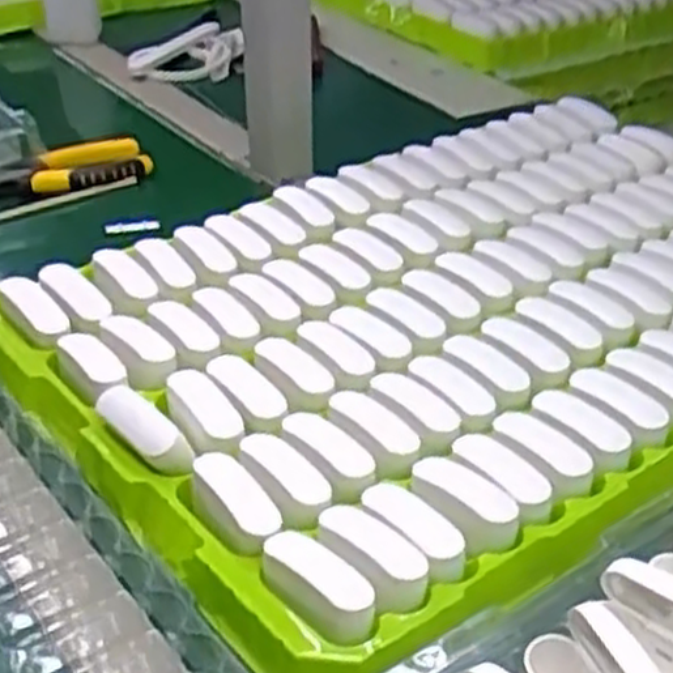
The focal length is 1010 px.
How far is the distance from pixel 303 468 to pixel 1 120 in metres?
0.50

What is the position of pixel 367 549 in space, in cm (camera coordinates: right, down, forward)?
(1.5, 10.0, 46.6)

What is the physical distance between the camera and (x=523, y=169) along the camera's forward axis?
0.80 metres

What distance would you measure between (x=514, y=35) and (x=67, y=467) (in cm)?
74.6

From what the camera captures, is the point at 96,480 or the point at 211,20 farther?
the point at 211,20

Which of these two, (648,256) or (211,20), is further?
(211,20)

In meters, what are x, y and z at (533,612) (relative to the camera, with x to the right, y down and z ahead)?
(0.080, 0.112, 0.398)

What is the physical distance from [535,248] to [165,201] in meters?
0.34

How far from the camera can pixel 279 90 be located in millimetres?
836

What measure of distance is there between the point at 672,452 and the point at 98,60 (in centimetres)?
80.0

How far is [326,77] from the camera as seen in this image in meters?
1.11

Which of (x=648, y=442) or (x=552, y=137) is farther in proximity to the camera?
(x=552, y=137)

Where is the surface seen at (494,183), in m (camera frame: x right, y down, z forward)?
(0.122, -0.117, 0.781)

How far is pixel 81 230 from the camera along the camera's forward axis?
86.9 cm

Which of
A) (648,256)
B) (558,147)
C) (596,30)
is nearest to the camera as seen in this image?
(648,256)

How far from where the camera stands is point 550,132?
850 mm

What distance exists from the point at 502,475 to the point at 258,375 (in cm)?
16.0

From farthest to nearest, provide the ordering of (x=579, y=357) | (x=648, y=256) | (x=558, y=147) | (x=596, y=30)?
(x=596, y=30) → (x=558, y=147) → (x=648, y=256) → (x=579, y=357)

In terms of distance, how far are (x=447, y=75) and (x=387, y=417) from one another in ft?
1.98

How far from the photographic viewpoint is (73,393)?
58.8 cm

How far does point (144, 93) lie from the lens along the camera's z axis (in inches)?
43.57

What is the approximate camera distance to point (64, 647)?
1.493 ft

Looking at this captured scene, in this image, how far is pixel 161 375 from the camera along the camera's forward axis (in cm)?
58.9
